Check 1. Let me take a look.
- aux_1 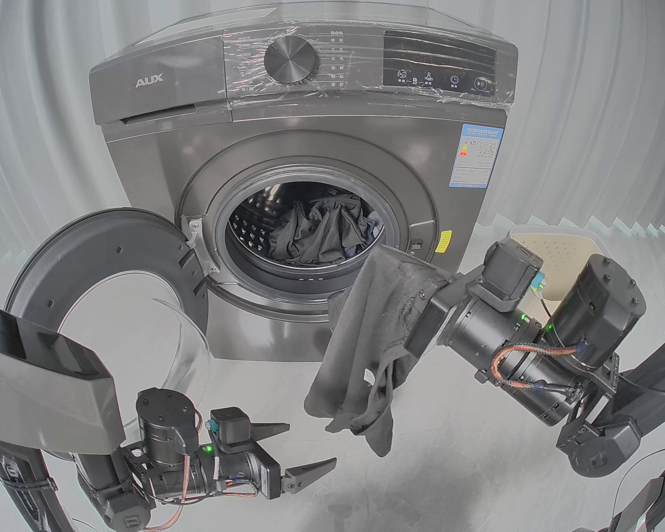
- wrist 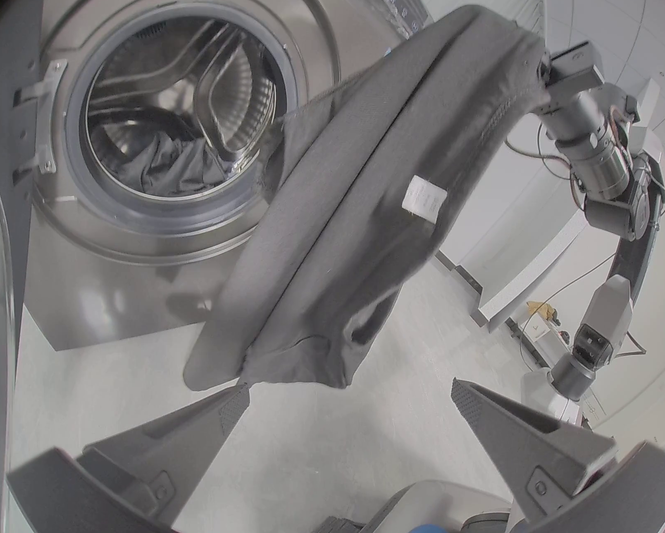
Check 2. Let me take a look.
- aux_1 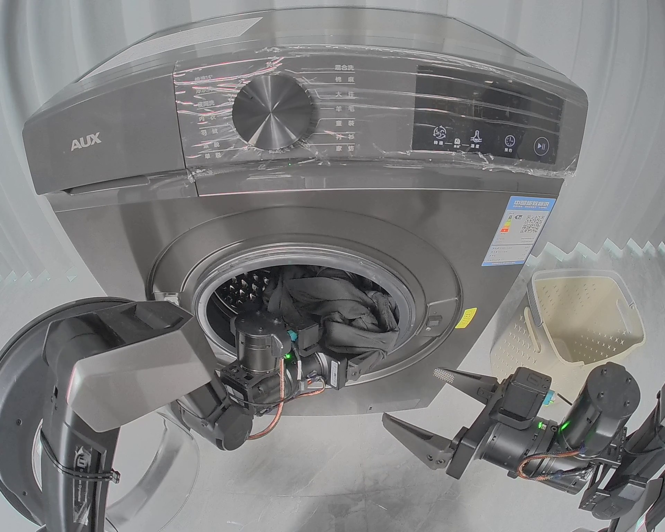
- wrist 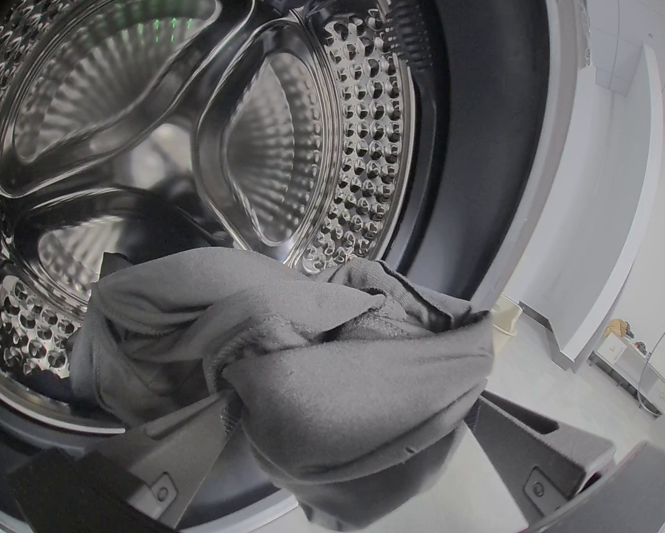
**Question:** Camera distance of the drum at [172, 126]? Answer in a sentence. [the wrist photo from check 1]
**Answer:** It's about 0.38 meters away.

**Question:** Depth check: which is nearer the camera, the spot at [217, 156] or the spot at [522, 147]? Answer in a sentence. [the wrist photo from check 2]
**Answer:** I'd say the spot at [522, 147].

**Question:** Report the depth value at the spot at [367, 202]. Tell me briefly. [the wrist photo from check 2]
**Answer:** Somewhere near 0.31 meters.

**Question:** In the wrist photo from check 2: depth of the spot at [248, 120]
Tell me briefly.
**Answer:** 0.24 meters, roughly.

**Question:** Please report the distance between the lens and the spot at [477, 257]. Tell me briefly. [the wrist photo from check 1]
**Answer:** Roughly 2.17 meters.

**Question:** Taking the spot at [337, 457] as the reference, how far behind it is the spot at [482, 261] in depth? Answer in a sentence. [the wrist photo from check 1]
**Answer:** My estimate is 1.75 meters.

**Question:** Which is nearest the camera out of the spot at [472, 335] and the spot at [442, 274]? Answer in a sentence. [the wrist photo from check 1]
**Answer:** The spot at [472, 335] is the nearer one.

